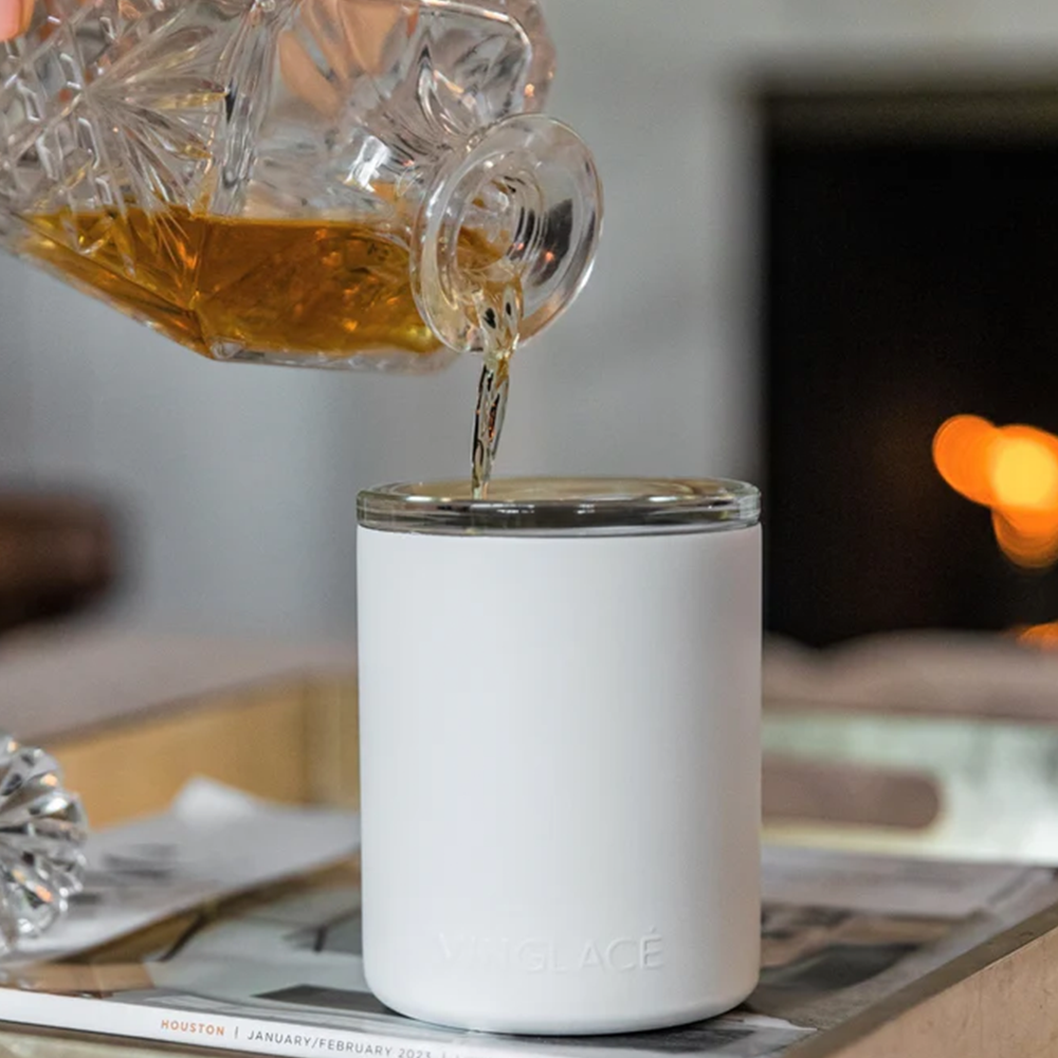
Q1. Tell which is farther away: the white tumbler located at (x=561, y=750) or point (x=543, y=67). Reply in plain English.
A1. The farther one is point (x=543, y=67).

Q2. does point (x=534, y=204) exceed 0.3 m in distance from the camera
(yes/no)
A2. Yes

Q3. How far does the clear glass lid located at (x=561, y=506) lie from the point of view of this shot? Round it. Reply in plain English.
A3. I'd say 0.61 m.

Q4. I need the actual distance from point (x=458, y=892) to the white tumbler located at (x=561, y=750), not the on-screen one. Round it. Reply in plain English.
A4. That's roughly 0.04 m.

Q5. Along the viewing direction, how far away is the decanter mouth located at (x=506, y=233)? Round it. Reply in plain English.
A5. About 0.64 m from the camera.

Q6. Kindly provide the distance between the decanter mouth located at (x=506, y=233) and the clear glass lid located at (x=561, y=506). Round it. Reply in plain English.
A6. roughly 0.07 m

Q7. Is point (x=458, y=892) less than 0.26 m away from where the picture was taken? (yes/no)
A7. No

